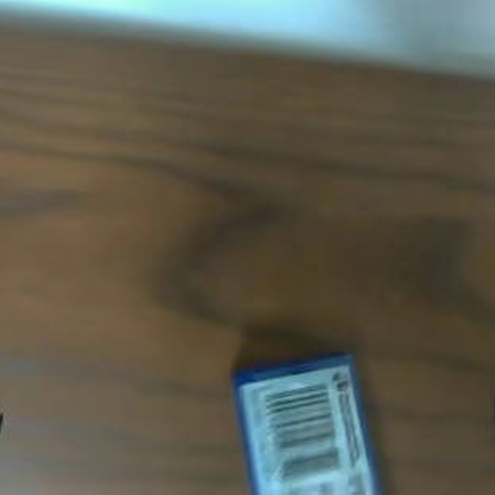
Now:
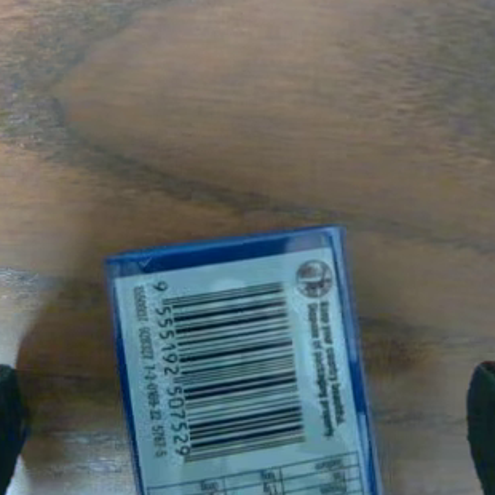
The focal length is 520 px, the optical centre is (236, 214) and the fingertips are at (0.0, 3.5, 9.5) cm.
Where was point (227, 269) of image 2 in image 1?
[298, 377]
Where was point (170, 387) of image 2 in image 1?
[271, 442]
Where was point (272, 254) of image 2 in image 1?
[319, 369]
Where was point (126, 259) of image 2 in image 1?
[246, 375]
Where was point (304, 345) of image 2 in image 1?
[337, 416]
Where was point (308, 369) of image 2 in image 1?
[341, 429]
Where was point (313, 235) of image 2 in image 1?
[340, 359]
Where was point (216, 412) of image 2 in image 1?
[296, 454]
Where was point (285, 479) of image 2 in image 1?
[333, 490]
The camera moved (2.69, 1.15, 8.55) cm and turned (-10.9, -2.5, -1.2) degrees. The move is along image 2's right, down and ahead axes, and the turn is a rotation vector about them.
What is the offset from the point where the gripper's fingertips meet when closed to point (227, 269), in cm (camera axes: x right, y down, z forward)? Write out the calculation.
Same point in image 1: (298, 377)
Lens distortion: small
Without the rotation = (298, 377) rotated by (10.9, 2.5, 1.2) degrees = (316, 275)
Parallax in x = 316 - 227 = 89 px
Pixels from centre = 316 - 236 = 80 px
Depth = (focal length * move right - pixels from centre * move ahead) / parallax = (520 * 2.69 - 80 * 8.55) / 89 = (1398.8 - 684) / 89 = 714.8 / 89 = 8.0 cm
Right of the camera = (x - centre x) * depth / focal length = (227 - 236) * 8.0 / 520 = -0.1 cm
Down from the camera = (y - centre y) * depth / focal length = (269 - 214) * 8.0 / 520 = 0.8 cm
From the fingertips = (right, down, depth) - fingertips = (-0.1, 0.8, 8.0) - (0.0, 3.5, 9.5) = (-0.1, -2.7, -1.5) cm
Between the fingers? no
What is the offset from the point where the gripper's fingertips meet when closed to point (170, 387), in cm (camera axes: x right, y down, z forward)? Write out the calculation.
Same point in image 1: (271, 442)
Lens distortion: small
Without the rotation = (271, 442) rotated by (10.9, 2.5, 1.2) degrees = (288, 333)
Parallax in x = 288 - 170 = 118 px
Pixels from centre = 288 - 236 = 52 px
Depth = (focal length * move right - pixels from centre * move ahead) / parallax = (520 * 2.69 - 52 * 8.55) / 118 = (1398.8 - 444.6) / 118 = 954.2 / 118 = 8.1 cm
Right of the camera = (x - centre x) * depth / focal length = (170 - 236) * 8.1 / 520 = -1.0 cm
Down from the camera = (y - centre y) * depth / focal length = (387 - 214) * 8.1 / 520 = 2.7 cm
From the fingertips = (right, down, depth) - fingertips = (-1.0, 2.7, 8.1) - (0.0, 3.5, 9.5) = (-1.0, -0.8, -1.4) cm
Between the fingers? maybe
